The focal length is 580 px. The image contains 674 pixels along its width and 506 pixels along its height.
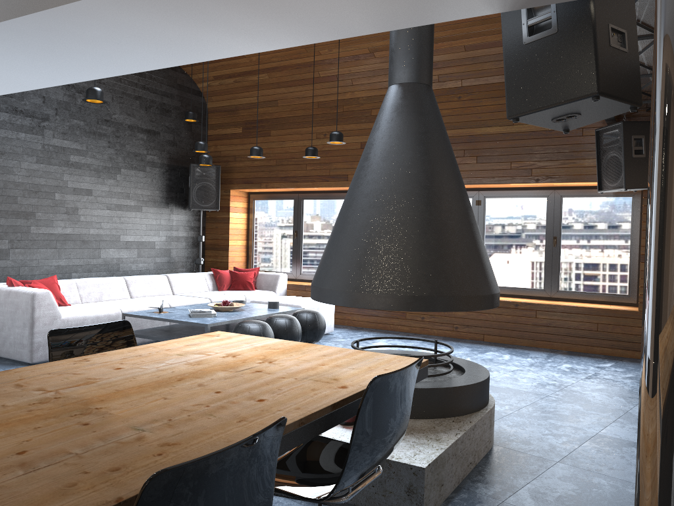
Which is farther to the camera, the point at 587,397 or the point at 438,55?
the point at 438,55

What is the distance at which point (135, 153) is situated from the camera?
8.27 metres

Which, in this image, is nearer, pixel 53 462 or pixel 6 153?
pixel 53 462

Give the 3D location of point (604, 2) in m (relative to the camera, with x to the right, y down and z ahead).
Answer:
(1.13, -1.05, 2.46)

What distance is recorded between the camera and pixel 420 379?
245 cm

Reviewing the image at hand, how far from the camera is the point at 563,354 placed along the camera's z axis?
6597mm

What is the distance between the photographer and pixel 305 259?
30.0 feet

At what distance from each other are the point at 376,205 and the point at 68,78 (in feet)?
7.40

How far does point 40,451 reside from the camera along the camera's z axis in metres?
1.35

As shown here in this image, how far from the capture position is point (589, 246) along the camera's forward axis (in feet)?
23.3

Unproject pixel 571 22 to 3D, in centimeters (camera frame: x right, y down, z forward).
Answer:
(100, -97, 248)

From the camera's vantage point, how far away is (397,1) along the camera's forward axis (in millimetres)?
2472

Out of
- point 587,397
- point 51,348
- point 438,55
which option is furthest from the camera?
point 438,55

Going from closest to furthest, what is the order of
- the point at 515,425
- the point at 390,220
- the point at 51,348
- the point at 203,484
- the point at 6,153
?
the point at 203,484 < the point at 51,348 < the point at 390,220 < the point at 515,425 < the point at 6,153

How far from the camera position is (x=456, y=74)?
740 cm

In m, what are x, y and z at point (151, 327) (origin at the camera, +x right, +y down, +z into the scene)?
(-2.05, 0.83, 6.45)

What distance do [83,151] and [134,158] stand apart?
0.83 meters

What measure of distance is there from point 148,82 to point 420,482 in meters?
7.47

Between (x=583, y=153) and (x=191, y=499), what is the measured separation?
6589mm

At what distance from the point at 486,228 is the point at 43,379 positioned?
651 cm

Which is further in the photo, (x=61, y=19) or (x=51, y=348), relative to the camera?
(x=61, y=19)

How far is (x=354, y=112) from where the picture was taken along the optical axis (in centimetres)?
817

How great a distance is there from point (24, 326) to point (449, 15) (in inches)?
182
